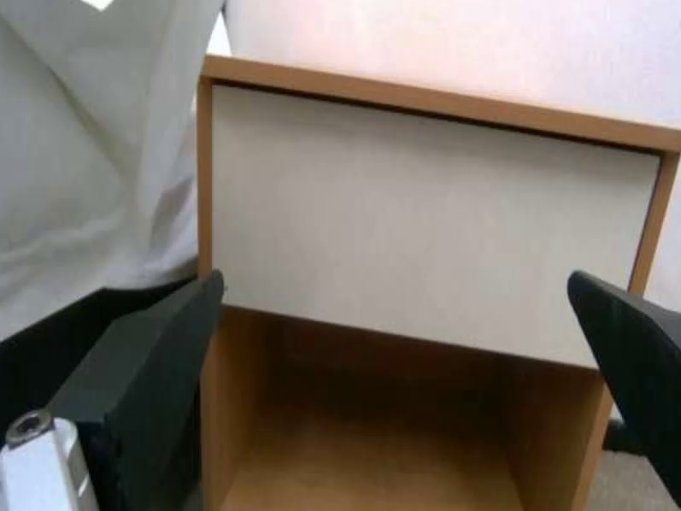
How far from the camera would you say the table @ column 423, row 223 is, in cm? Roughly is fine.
34cm
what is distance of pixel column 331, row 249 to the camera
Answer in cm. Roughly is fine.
35cm
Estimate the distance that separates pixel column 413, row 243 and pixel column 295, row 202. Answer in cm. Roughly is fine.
10cm
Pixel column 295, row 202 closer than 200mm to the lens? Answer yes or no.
No
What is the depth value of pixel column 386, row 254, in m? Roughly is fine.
0.35m
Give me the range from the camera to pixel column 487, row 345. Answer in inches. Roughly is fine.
14in
